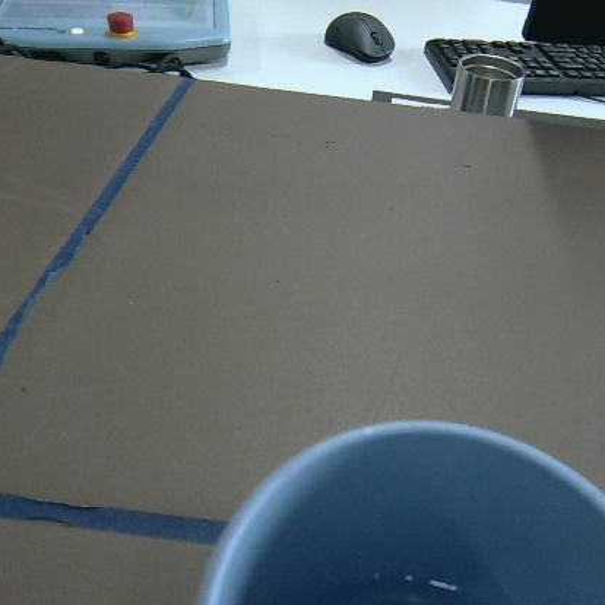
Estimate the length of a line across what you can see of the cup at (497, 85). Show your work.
Physical size ≈ 5.4 cm
Endpoints: (455, 79), (520, 89)
Size in the image = √((520 - 455)² + (89 - 79)²) = 66 px
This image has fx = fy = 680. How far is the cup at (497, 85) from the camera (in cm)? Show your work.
Depth = focal length × physical size / size in the image = 680 × 5.4 / 66 = 55.6 cm
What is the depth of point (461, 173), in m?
0.469
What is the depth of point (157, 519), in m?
0.255
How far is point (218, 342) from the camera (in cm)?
32.7
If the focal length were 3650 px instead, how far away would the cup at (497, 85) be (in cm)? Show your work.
Depth = focal length × physical size / size in the image = 3650 × 5.4 / 66 = 298.6 cm
